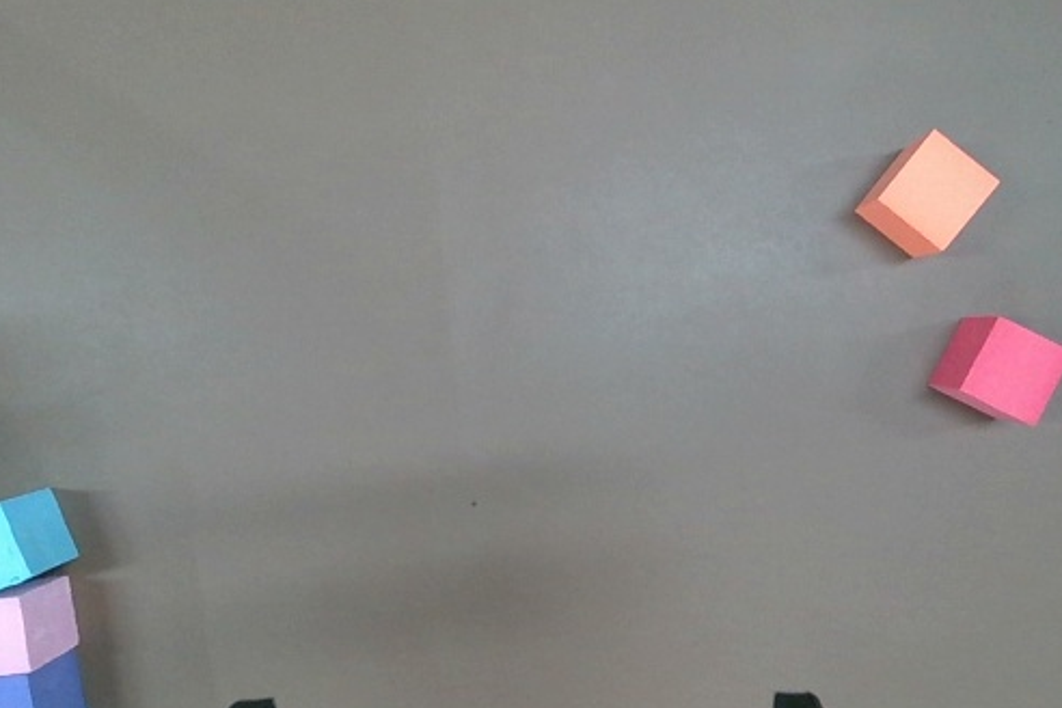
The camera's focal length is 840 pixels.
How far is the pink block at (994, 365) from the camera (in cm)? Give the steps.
Real size ≈ 7.8 cm
Edge pixels: (951, 343), (1051, 394)
Size in the image = √((1051 - 951)² + (394 - 343)²) = 112 px
Depth = focal length × real size / size in the image = 840 × 7.8 / 112 = 58.5 cm
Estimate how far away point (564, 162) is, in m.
0.65
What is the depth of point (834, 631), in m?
0.68
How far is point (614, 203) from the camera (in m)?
0.65
